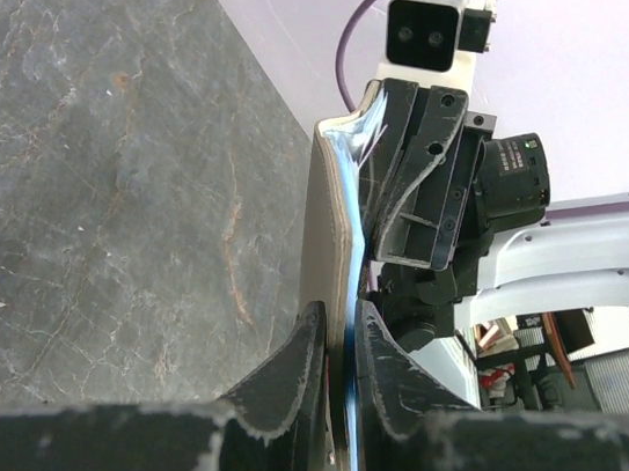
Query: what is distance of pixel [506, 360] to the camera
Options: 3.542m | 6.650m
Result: 3.542m
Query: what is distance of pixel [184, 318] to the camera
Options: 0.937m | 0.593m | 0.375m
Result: 0.375m
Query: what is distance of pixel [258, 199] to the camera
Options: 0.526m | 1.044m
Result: 0.526m
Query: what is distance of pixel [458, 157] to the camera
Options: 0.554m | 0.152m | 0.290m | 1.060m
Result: 0.290m
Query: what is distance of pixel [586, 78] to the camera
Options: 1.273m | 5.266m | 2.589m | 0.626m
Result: 0.626m
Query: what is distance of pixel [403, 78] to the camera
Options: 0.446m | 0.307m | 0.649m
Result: 0.307m
